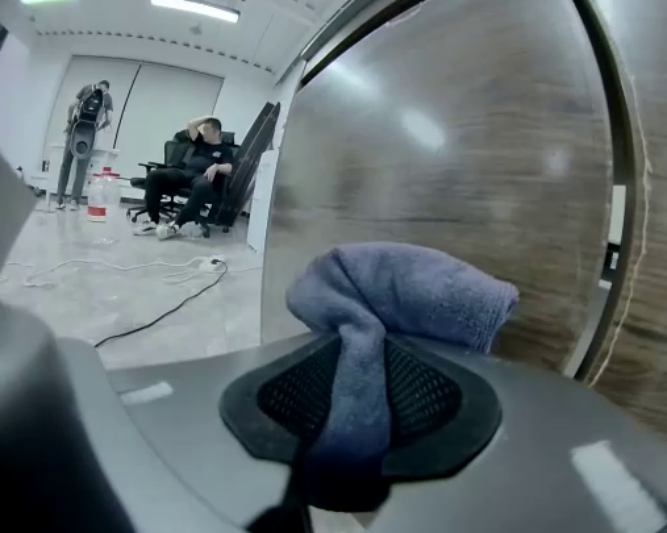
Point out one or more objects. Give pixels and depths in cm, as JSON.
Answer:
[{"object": "cloth", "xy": [400, 294], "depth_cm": 9.7}]

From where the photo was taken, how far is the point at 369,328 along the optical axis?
0.102 m

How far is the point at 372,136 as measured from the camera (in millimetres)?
115

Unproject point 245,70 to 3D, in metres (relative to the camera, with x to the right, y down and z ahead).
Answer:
(-1.679, -3.211, 2.328)

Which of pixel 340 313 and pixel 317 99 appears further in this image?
pixel 317 99

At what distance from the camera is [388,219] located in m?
0.107

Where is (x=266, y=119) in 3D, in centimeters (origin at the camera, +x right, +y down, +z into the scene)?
(-88.5, -174.0, 199.0)

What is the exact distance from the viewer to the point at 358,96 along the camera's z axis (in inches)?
5.04

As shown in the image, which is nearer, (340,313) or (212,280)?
(340,313)

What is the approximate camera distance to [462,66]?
0.185ft

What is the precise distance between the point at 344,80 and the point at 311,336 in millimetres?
224

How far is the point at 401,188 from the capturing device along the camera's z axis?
0.098 metres

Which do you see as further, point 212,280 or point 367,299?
point 212,280

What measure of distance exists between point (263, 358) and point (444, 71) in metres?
0.167

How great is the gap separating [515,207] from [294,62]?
145.60 inches

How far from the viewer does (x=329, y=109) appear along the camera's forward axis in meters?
0.166

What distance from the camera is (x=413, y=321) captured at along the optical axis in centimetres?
9.6

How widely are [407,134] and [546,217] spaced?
0.277 ft
